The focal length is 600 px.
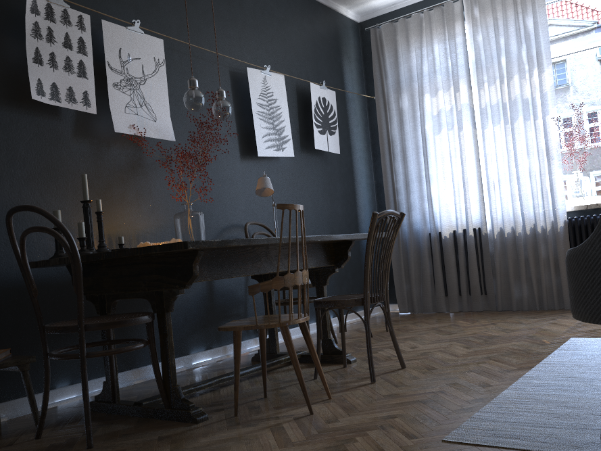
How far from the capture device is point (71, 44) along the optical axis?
323 centimetres

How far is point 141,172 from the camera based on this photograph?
3.64 m

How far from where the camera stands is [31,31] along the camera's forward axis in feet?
9.97

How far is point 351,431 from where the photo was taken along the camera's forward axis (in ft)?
6.84

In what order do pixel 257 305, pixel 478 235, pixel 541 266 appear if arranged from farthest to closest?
pixel 478 235 → pixel 541 266 → pixel 257 305

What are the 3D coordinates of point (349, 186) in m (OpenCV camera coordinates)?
(0.46, -0.37, 5.67)

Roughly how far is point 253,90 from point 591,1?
301 centimetres

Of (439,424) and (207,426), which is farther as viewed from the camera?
(207,426)

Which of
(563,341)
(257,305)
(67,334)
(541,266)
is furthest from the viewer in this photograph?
(541,266)

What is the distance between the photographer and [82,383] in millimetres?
2229

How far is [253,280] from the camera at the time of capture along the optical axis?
438 centimetres

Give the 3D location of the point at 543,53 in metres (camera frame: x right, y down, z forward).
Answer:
(1.98, -1.40, 4.97)

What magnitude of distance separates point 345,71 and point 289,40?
3.02 feet

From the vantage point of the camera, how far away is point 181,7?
4.09 meters

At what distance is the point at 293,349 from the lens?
7.87 feet

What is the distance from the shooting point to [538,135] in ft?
16.3

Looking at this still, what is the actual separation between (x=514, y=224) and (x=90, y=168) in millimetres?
3493

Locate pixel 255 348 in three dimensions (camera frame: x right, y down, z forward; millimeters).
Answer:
(-324, 879, 4250)

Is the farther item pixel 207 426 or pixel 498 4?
pixel 498 4

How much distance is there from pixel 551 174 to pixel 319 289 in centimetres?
252

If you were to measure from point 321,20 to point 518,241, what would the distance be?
265cm

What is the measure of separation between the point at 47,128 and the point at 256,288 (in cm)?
159

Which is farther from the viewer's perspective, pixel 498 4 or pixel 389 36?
pixel 389 36
